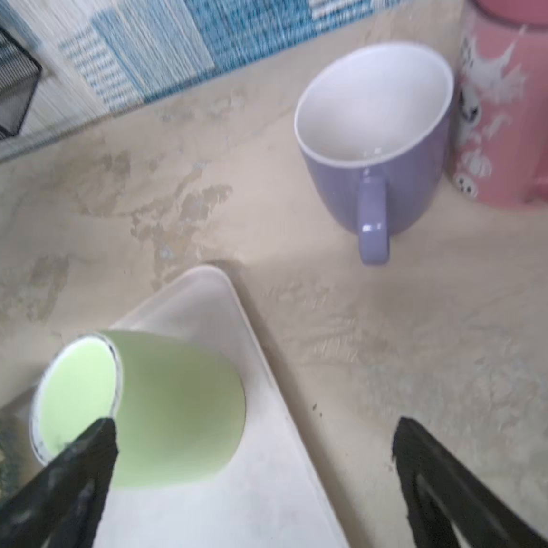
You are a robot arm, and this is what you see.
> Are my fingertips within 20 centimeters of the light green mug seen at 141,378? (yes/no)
Yes
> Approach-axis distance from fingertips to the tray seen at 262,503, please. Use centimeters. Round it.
Roughly 5 centimeters
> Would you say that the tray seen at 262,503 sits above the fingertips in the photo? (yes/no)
No
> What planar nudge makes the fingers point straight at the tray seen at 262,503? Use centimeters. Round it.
1 centimeter to the right; 12 centimeters down
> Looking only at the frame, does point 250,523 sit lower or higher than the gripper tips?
Lower
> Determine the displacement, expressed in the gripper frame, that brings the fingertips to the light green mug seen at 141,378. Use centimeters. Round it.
5 centimeters left, 3 centimeters down, 5 centimeters forward
